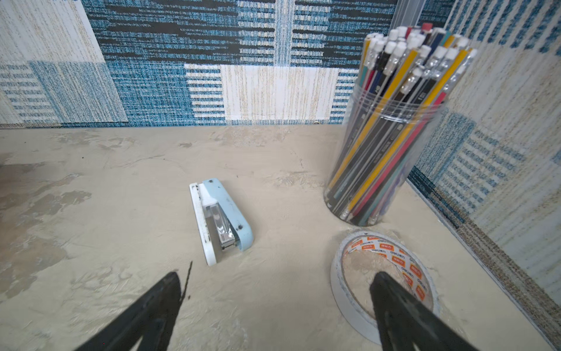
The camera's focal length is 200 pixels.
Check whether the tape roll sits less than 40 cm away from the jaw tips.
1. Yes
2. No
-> 1
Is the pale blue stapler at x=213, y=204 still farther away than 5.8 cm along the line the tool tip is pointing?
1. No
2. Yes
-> 2
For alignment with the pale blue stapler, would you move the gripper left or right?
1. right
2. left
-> 2
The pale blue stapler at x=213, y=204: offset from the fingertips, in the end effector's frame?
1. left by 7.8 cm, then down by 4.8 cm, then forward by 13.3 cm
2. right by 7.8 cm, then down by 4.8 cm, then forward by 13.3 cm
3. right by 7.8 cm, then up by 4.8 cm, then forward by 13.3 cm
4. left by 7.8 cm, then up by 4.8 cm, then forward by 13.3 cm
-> 1
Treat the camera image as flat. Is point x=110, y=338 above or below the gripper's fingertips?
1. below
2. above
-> 1
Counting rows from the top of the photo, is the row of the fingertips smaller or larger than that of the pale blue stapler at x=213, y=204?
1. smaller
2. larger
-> 2
